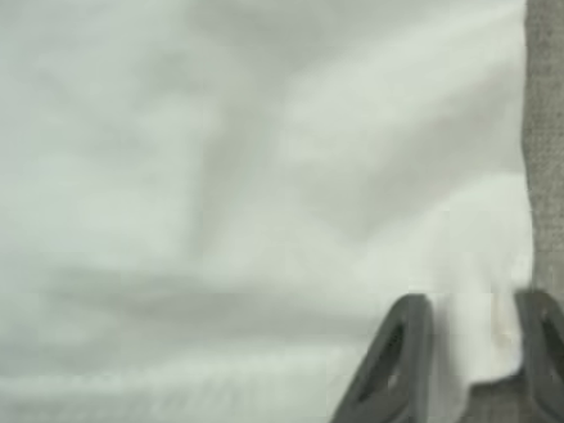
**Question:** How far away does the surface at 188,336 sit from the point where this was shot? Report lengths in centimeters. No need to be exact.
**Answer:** 9 cm, roughly.

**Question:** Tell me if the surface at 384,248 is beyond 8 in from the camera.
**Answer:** no

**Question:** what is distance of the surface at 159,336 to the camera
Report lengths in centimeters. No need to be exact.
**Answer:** 10 cm or so.

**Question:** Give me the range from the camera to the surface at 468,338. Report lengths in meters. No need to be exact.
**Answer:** Maybe 0.09 m.

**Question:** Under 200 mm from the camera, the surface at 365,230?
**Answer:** yes

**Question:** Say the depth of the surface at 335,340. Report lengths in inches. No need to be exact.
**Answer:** Close to 4 in.

